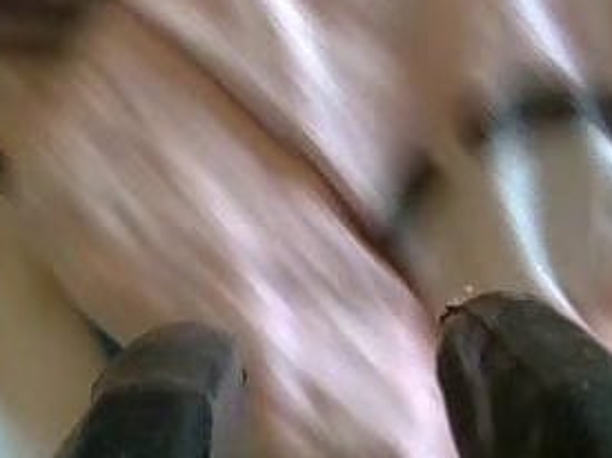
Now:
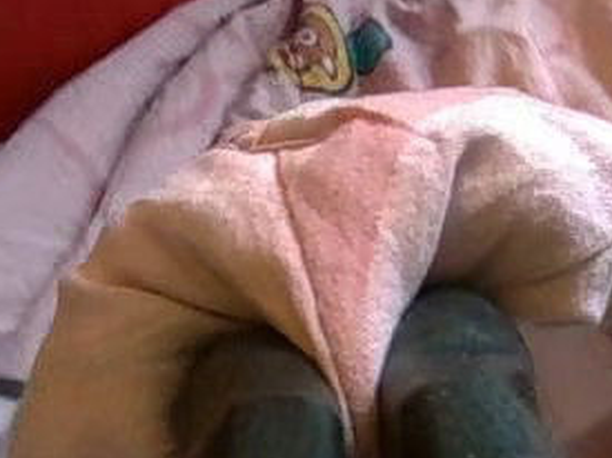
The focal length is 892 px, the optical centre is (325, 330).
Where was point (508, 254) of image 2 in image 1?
moved
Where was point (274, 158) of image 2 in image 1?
moved
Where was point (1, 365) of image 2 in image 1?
out of view
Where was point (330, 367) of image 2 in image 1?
moved
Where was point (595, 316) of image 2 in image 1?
moved
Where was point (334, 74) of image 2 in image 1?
out of view
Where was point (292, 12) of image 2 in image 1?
out of view
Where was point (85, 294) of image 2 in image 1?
moved
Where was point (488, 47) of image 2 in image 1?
out of view
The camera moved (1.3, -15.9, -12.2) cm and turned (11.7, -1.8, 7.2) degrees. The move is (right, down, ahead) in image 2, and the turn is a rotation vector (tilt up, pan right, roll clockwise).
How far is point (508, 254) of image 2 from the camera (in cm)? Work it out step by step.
Same point in image 1: it moved, so can't triangulate
Depth ≈ 9.5 cm
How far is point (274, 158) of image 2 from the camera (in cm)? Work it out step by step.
Same point in image 1: it moved, so can't triangulate
Depth ≈ 9.2 cm
